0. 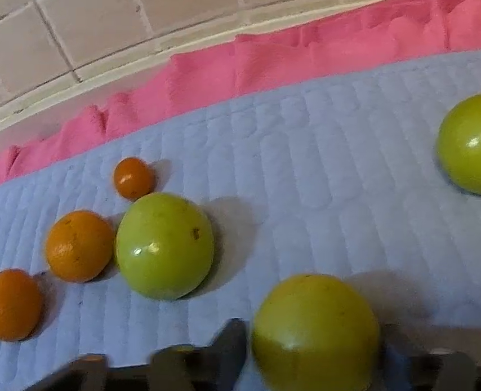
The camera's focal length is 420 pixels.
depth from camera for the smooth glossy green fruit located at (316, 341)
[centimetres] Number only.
11.4
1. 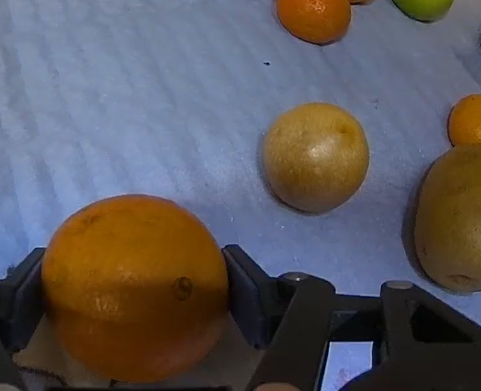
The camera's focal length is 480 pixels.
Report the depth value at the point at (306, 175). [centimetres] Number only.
17.9
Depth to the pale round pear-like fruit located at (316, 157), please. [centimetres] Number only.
17.7
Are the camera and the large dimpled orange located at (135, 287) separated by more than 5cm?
yes
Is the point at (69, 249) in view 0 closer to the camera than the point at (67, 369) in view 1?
no
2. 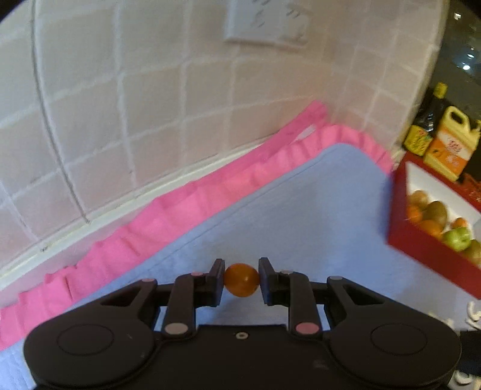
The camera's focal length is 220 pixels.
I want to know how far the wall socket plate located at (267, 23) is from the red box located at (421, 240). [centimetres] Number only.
38.6
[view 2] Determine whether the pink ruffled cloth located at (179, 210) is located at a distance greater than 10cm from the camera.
yes
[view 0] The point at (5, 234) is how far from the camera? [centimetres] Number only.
27.1
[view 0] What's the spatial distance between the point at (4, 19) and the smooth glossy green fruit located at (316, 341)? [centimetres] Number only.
34.0
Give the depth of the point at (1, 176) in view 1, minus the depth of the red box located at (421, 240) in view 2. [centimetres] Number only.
-9.4
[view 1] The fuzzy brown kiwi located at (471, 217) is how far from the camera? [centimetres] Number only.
17.8
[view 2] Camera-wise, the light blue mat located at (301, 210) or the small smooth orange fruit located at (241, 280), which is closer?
small smooth orange fruit
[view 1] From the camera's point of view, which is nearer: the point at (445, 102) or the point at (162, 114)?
point at (162, 114)
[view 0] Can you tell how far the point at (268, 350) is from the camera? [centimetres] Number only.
12.1
